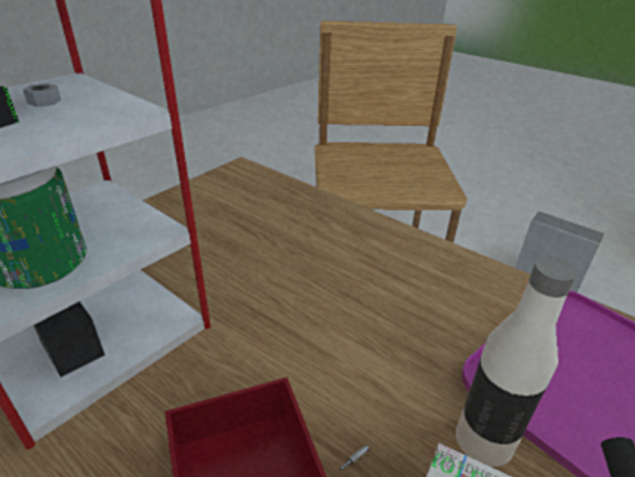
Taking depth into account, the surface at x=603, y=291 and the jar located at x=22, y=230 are 75 in apart.
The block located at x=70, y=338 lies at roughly 20 in from the camera.
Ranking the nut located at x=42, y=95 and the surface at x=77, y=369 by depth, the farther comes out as the surface at x=77, y=369.
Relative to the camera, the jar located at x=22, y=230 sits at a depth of 16 in.
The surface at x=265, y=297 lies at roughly 26 in from the camera.
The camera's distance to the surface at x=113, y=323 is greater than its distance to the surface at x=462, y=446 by 5 in.
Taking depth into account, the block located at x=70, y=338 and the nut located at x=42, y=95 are 10 in apart.
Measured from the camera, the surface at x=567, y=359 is 23 in away.
